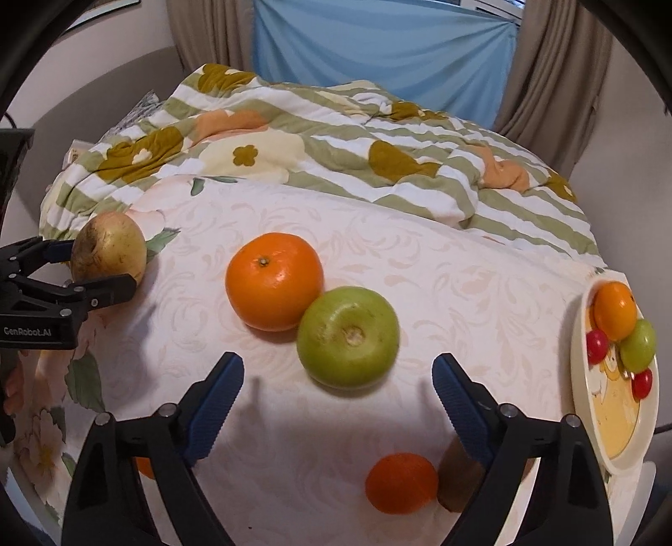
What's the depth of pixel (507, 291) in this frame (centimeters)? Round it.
18 centimeters

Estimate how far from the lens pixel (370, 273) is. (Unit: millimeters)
182 millimeters

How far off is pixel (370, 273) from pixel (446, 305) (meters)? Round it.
0.06 meters

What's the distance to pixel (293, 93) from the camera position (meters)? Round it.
0.62 meters

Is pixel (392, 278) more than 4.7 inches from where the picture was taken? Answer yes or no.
yes

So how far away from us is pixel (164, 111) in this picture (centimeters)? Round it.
63 centimeters

